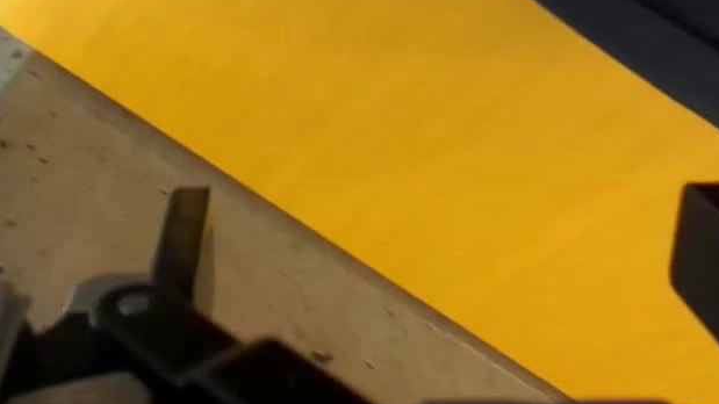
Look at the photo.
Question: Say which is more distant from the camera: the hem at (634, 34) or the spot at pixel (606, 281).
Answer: the spot at pixel (606, 281)

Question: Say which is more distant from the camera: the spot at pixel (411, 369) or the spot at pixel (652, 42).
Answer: the spot at pixel (411, 369)

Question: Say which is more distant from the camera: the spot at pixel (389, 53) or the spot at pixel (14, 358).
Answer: the spot at pixel (389, 53)

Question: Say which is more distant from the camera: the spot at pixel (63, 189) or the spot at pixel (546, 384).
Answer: the spot at pixel (546, 384)

